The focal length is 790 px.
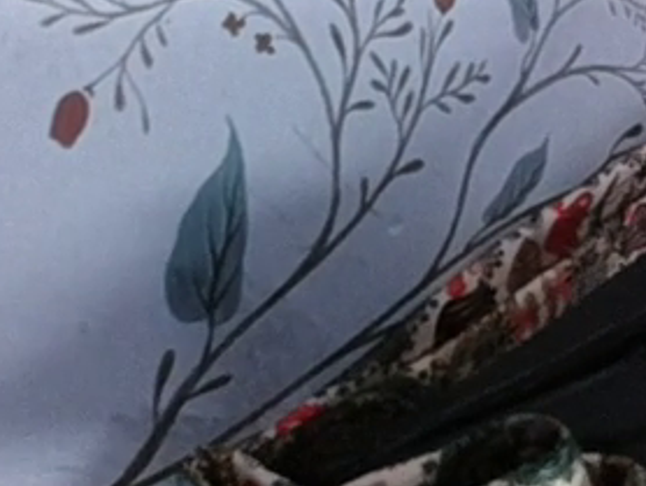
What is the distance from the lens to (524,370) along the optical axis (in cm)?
11.6

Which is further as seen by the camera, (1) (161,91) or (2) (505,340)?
(2) (505,340)

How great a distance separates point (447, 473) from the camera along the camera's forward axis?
9.4 centimetres

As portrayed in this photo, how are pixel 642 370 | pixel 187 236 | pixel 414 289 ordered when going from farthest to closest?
pixel 414 289 > pixel 187 236 > pixel 642 370

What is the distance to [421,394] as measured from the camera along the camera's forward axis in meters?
0.141

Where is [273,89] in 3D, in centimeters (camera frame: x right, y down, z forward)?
(-0.9, -2.6, 13.2)

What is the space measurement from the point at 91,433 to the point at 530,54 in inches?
4.86

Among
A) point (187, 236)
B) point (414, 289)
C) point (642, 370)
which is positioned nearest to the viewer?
point (642, 370)

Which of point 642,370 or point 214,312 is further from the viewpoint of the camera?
point 214,312

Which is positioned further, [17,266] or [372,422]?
[372,422]

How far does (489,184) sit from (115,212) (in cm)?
8.2

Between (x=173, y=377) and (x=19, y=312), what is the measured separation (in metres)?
0.027

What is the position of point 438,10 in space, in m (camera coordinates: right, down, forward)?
(0.023, -0.047, 0.155)

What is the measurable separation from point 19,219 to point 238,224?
3.6 centimetres

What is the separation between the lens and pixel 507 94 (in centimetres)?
16.8

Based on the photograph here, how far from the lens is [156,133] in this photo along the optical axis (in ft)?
0.393

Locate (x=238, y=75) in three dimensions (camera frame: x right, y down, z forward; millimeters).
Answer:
(-14, -27, 128)

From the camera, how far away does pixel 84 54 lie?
112mm

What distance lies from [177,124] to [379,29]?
4.6cm

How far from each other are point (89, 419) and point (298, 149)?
0.057 m

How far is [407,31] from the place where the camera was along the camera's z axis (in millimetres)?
150

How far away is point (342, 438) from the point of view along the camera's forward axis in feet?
0.416

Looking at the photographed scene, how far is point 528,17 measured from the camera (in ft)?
0.563
